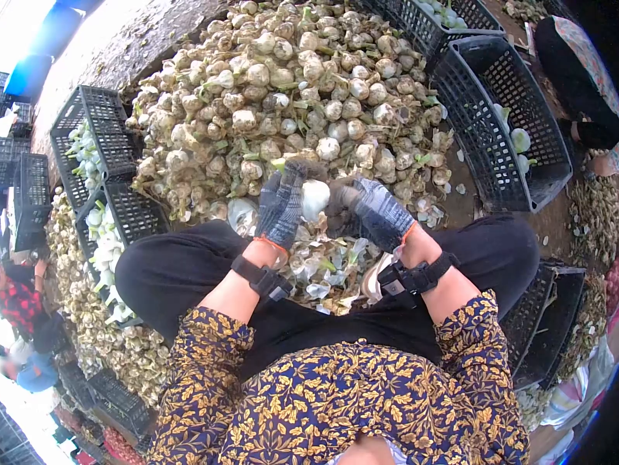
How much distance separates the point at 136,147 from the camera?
2.271ft

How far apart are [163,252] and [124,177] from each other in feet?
1.799

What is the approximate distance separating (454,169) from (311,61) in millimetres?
506

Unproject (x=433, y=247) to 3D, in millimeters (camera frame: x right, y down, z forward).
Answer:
(156, 19, 270)

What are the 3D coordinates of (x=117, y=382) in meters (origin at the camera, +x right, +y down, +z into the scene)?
(-1.154, 0.957, 0.892)

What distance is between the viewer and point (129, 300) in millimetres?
259

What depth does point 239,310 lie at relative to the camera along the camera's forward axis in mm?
296

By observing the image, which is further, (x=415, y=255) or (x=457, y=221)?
(x=457, y=221)

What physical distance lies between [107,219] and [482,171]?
115.1 centimetres

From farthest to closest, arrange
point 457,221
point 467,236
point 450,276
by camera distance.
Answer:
point 457,221 > point 467,236 > point 450,276

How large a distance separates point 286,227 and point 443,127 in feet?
2.041

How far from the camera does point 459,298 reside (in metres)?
0.247

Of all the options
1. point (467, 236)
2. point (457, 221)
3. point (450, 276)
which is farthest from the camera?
point (457, 221)

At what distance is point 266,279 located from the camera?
1.021 feet

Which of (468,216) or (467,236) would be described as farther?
(468,216)

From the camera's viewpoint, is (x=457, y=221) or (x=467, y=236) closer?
(x=467, y=236)

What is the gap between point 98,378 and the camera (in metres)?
0.912

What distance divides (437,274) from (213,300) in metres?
0.286

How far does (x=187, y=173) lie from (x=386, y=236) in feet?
1.923

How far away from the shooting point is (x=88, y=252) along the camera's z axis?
1.949 ft

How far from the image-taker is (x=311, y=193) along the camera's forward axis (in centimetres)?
31.6

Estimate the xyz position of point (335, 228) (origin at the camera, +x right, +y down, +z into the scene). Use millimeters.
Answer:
(36, -6, 326)

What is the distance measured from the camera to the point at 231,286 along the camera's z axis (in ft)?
0.944
